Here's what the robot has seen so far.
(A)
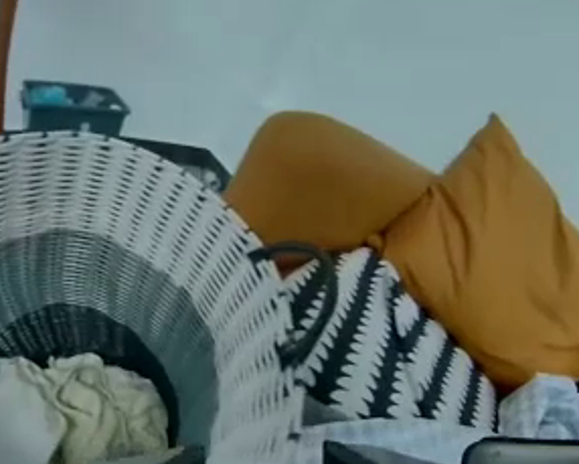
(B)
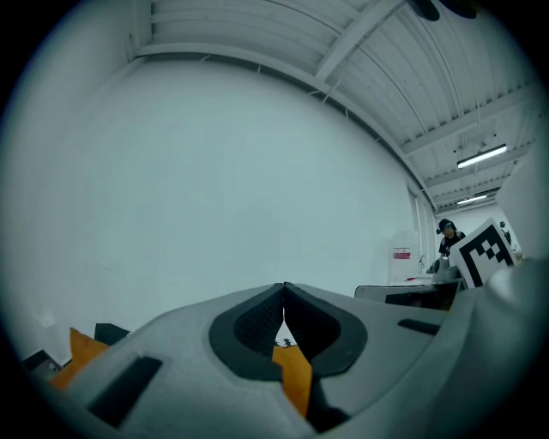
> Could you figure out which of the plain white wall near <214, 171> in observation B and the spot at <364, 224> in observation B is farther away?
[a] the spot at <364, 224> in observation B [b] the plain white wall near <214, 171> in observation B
[a] the spot at <364, 224> in observation B
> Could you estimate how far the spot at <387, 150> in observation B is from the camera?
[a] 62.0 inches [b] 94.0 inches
[a] 62.0 inches
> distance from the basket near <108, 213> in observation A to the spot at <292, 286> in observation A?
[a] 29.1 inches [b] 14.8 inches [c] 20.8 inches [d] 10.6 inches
[d] 10.6 inches
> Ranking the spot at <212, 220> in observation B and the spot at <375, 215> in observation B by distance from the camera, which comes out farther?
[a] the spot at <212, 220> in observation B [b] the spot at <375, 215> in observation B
[b] the spot at <375, 215> in observation B
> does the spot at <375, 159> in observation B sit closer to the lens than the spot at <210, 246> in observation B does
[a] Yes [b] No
[b] No
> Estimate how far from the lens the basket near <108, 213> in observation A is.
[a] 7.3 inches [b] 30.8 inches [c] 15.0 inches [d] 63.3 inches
[c] 15.0 inches
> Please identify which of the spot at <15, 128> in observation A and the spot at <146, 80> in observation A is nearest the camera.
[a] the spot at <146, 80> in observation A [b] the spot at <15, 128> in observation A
[b] the spot at <15, 128> in observation A
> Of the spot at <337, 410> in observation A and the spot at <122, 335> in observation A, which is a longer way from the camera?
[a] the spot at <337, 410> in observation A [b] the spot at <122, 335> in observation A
[b] the spot at <122, 335> in observation A
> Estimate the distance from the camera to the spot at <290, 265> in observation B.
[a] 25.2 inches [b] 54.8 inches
[a] 25.2 inches
